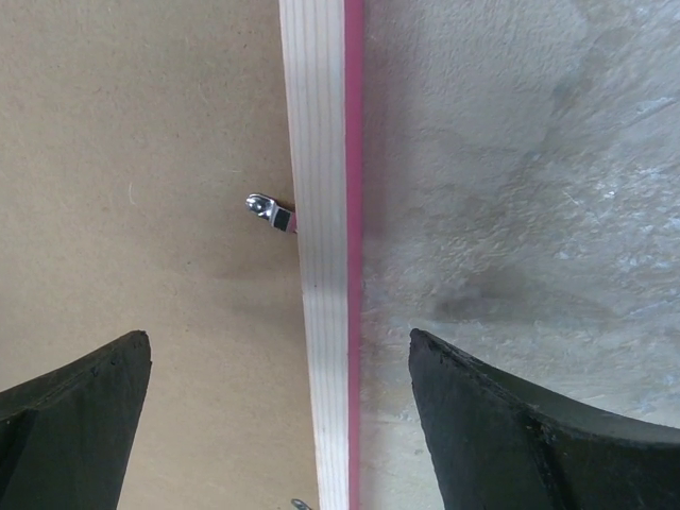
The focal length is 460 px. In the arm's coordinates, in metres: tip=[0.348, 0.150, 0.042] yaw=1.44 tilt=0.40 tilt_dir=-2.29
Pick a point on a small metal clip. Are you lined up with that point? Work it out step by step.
Small metal clip: pixel (264, 206)
Going straight down, the gripper lands at: (299, 301)
Error right in the picture ~ -0.011 m
Error up in the picture ~ 0.038 m
Picture right, in the arm's axes = (cos(yaw), sin(yaw)) = (cos(1.44), sin(1.44)) = (0.130, 0.991)
Picture up, in the arm's axes = (-sin(yaw), cos(yaw)) = (-0.991, 0.130)
Move = error right * picture right + error up * picture up = -0.011 * (0.130, 0.991) + 0.038 * (-0.991, 0.130) = (-0.039, -0.006) m
Goal = tip + move = (0.348, 0.150) + (-0.039, -0.006) = (0.309, 0.144) m
Distance to move = sqrt((-0.039)**2 + (-0.006)**2) = 0.039 m
Lined up (within 0.02 m)? 0.039 >= 0.02, so no
